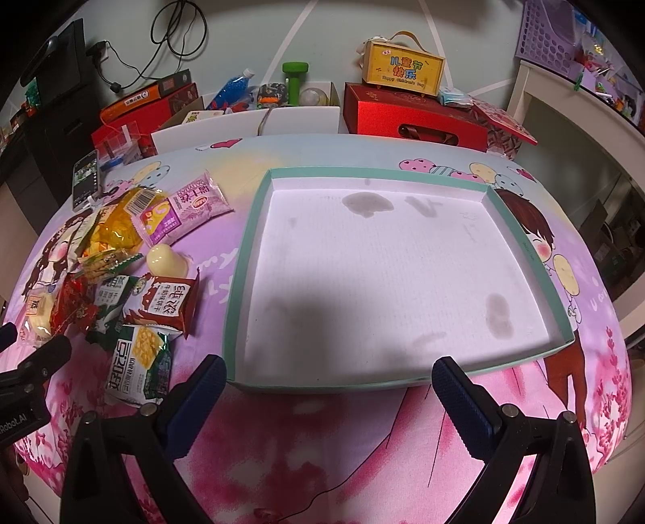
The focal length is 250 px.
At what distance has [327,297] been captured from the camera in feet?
0.65

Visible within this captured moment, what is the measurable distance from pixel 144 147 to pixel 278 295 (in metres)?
0.68

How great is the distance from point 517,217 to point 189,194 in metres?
0.42

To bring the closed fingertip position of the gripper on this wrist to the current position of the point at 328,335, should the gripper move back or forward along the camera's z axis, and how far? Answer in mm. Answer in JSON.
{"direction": "forward", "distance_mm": 50}

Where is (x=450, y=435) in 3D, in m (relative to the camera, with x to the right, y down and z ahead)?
(0.088, 0.107, 0.137)

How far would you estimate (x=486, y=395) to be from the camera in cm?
6.9

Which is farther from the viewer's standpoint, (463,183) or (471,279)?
(463,183)

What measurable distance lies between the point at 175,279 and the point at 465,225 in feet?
1.02

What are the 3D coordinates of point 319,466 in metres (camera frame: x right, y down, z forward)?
(-0.005, 0.118, 0.129)

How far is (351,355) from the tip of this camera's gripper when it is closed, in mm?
47

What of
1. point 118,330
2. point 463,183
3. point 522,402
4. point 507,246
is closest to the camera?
point 522,402

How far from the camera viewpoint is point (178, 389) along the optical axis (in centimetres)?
7.2

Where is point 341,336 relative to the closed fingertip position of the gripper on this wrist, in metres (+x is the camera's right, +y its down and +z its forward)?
(0.009, 0.002, 0.050)

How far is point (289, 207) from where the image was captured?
25.9cm

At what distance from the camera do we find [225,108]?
50.2 centimetres

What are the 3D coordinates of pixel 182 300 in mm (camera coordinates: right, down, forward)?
(-112, 13, 168)

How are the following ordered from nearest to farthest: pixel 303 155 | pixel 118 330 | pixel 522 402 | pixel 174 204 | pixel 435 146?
pixel 522 402, pixel 118 330, pixel 174 204, pixel 303 155, pixel 435 146

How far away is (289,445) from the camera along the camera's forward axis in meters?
0.14

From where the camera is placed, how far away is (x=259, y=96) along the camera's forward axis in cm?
51.8

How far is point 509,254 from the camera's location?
0.766 feet

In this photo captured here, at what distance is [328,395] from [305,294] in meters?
0.08

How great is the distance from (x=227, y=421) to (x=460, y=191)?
1.170ft

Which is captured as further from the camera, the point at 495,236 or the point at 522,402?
the point at 495,236

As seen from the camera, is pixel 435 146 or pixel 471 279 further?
pixel 435 146

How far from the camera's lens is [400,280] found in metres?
0.21

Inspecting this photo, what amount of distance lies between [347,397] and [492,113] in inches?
29.20

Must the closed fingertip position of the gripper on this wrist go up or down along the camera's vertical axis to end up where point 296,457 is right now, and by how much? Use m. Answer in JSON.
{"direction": "down", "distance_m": 0.076}
